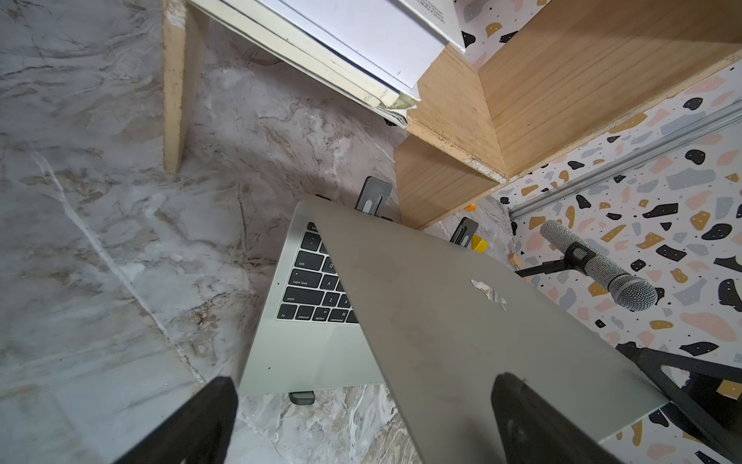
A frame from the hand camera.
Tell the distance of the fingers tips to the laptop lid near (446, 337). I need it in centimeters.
6.6

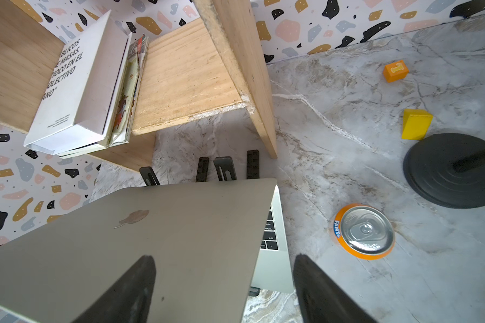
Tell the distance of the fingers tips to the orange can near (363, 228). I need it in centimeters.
21.8

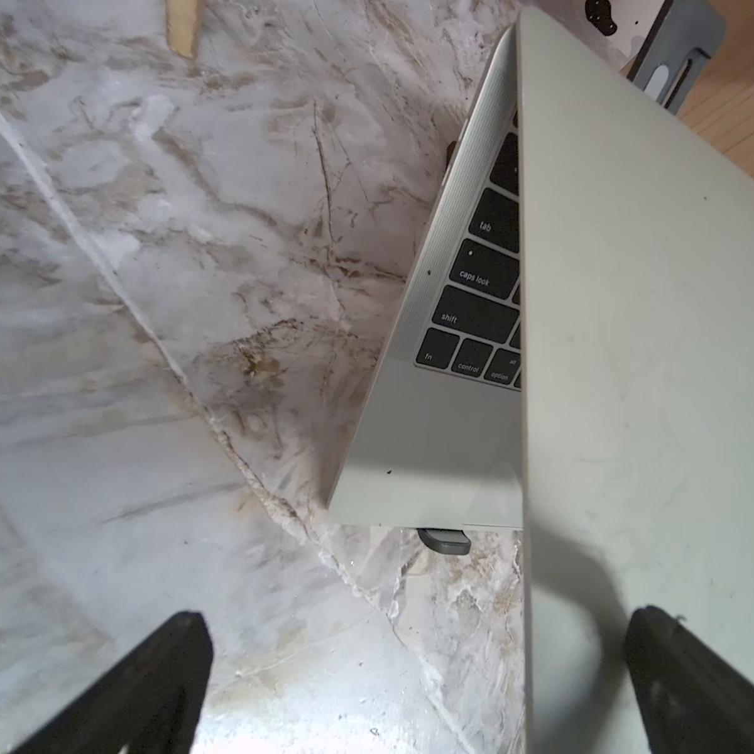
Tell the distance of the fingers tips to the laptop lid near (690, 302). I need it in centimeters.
12.8

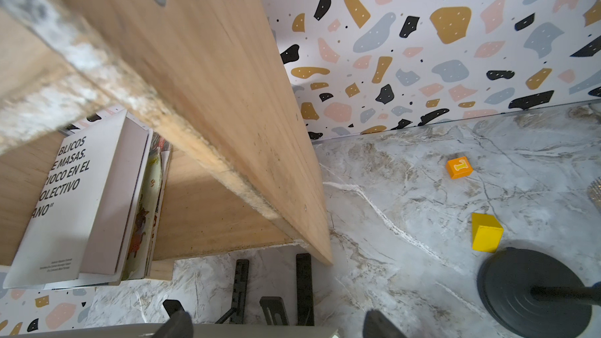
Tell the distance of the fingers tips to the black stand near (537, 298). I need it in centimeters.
40.3

